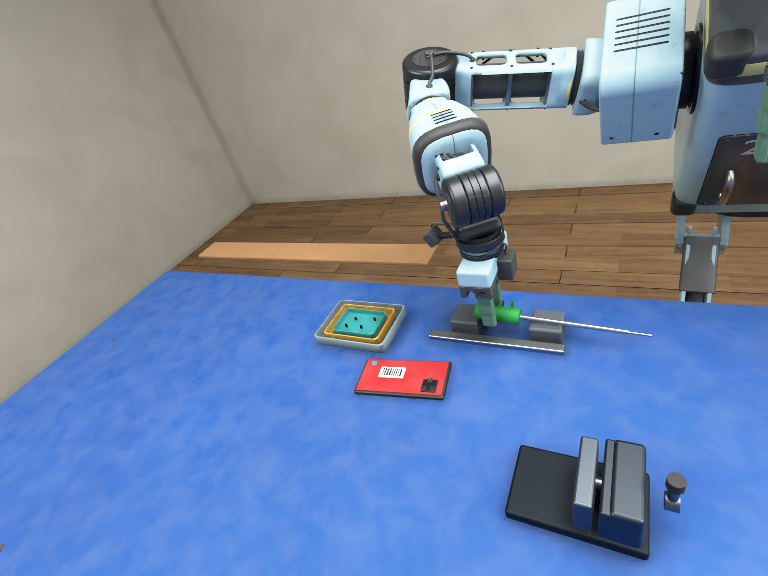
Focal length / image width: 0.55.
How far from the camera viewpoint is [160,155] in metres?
3.000

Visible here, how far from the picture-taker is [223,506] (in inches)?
23.82

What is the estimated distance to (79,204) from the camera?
257.7cm

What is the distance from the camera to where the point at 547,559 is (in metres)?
0.452

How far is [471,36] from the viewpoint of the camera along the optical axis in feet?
7.358

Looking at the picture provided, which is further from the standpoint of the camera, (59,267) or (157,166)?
(157,166)

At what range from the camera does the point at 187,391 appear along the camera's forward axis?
82.3 centimetres

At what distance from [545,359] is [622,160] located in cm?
210.3

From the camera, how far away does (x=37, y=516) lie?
68.0cm

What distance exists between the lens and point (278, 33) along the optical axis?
2673 mm

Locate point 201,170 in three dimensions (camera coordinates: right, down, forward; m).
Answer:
(-1.383, -0.890, 3.291)

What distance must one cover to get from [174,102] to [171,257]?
3.587 feet

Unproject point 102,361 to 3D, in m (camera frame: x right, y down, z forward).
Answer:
(-0.640, 0.167, 0.988)

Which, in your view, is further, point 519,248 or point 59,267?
point 59,267

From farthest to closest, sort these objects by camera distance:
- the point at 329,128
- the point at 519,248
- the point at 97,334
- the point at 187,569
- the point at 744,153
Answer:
1. the point at 329,128
2. the point at 519,248
3. the point at 97,334
4. the point at 744,153
5. the point at 187,569

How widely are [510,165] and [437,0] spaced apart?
0.955m

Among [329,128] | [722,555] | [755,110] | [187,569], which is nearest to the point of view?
[722,555]

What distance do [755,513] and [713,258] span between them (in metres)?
0.668

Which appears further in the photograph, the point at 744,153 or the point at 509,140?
the point at 509,140

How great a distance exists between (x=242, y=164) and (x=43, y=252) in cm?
154.3

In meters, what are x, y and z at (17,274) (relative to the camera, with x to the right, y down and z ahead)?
(-1.969, -0.073, 2.334)

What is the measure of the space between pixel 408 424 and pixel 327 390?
0.540ft

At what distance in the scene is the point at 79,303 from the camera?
2.607m
